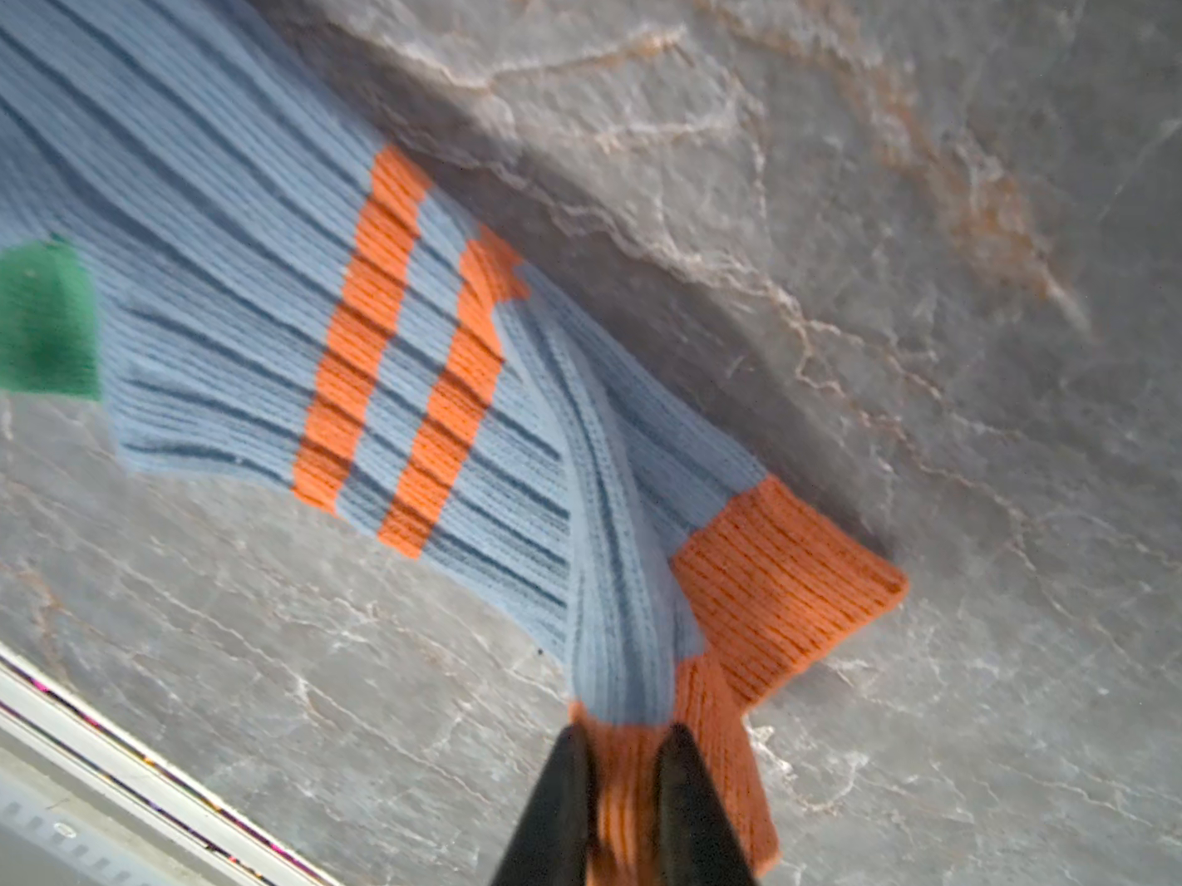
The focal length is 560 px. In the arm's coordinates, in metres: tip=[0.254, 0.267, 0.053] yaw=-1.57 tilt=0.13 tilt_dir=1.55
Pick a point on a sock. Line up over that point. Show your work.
Sock: pixel (339, 349)
Going straight down, the gripper lands at: (620, 764)
Error right in the image ≈ -0.059 m
Error up in the image ≈ 0.055 m
Image right, in the arm's axes = (cos(yaw), sin(yaw)) = (cos(-1.57), sin(-1.57)) = (0.001, -1.000)
Image up, in the arm's axes = (-sin(yaw), cos(yaw)) = (1.000, 0.001)
Move = error right × image right + error up × image up = -0.059 × (0.001, -1.000) + 0.055 × (1.000, 0.001) = (0.055, 0.059) m
New position = tip + move = (0.254, 0.267) + (0.055, 0.059) = (0.309, 0.326) m
Distance to move = √(0.055² + 0.059²) = 0.081 m
Lined up already (within 0.02 m)? 0.081 ≥ 0.02, so no
